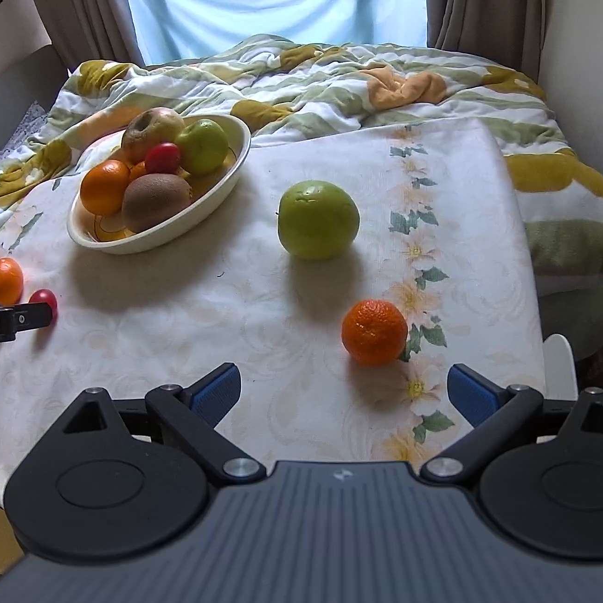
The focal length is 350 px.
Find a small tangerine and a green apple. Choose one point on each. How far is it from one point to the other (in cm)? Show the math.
Small tangerine: at (374, 331), depth: about 17.8 cm
Green apple: at (318, 219), depth: about 21.0 cm
Difference in the image plane: about 7.1 cm
Depth difference = 21.0 - 17.8 = 3.2 cm
Total distance = sqrt(difference in the image plane^2 + depth difference^2) = sqrt(7.1^2 + 3.2^2) = 7.8 cm
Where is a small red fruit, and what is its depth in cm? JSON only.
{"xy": [43, 298], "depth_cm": 21.6}
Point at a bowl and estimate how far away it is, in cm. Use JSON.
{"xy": [244, 148], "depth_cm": 27.4}
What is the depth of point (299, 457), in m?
0.167
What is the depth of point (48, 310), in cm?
21.8
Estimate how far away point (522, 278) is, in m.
0.205
